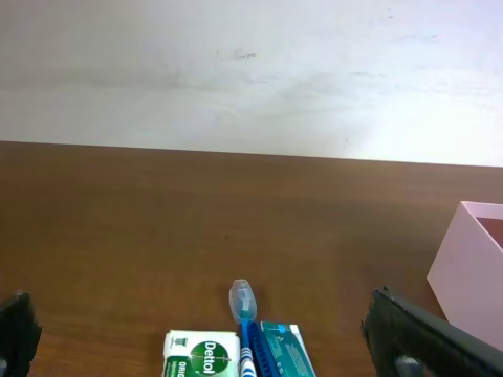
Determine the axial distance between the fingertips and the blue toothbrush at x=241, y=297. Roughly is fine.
That'd be 15 centimeters.
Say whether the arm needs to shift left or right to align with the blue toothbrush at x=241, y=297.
Hmm, right.
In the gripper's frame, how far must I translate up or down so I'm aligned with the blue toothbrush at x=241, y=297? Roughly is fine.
It's 14 centimeters down in the gripper's frame.
